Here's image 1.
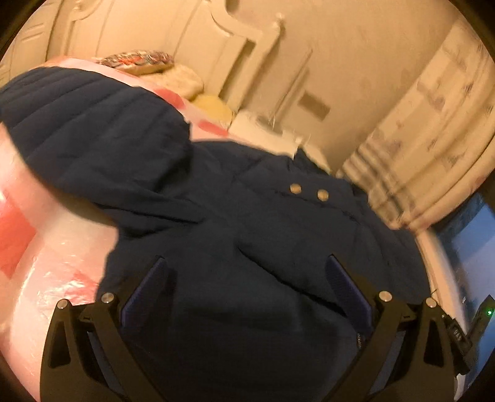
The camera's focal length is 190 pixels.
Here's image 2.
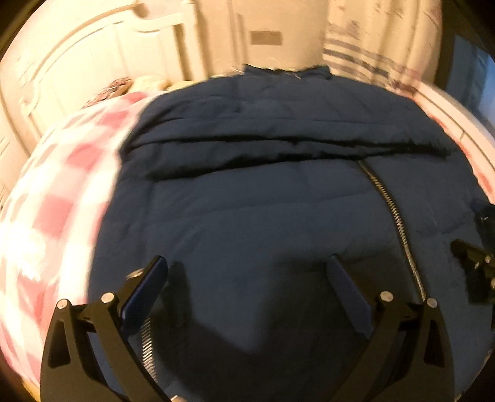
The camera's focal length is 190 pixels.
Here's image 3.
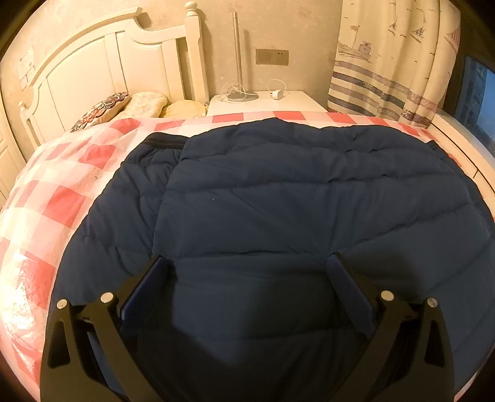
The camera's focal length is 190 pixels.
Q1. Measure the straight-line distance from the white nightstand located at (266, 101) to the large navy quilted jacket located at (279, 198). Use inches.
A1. Roughly 32.2 inches

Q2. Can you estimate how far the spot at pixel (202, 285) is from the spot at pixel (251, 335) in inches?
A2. Roughly 1.6 inches

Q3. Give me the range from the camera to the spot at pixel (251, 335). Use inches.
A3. Roughly 3.2 inches

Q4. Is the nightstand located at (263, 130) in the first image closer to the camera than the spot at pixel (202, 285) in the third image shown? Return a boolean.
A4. False

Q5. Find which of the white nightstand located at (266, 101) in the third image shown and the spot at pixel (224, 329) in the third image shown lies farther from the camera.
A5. The white nightstand located at (266, 101) in the third image shown

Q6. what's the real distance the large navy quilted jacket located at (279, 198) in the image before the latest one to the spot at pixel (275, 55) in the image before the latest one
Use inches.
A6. Roughly 43.1 inches

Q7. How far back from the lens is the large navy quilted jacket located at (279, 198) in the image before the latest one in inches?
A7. Roughly 5.5 inches

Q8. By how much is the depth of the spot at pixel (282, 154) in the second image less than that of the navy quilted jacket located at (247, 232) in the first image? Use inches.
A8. 1.2 inches

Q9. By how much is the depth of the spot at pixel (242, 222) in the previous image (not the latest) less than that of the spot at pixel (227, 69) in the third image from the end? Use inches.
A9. 25.4 inches

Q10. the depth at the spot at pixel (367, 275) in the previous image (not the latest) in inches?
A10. Roughly 3.9 inches

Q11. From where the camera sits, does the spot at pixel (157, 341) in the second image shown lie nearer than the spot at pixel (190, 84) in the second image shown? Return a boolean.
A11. True

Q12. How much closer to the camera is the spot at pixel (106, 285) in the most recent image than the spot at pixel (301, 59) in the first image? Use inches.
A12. 25.0 inches

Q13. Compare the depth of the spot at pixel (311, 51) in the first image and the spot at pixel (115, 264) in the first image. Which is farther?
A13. The spot at pixel (311, 51) in the first image

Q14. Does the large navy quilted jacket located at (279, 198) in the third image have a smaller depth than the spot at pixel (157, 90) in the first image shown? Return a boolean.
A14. True

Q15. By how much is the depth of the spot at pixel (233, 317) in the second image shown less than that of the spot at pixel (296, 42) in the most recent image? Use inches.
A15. 24.2 inches

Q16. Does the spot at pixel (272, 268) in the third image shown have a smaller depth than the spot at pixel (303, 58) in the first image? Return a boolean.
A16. True

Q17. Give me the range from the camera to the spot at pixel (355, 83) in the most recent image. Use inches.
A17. Roughly 23.6 inches

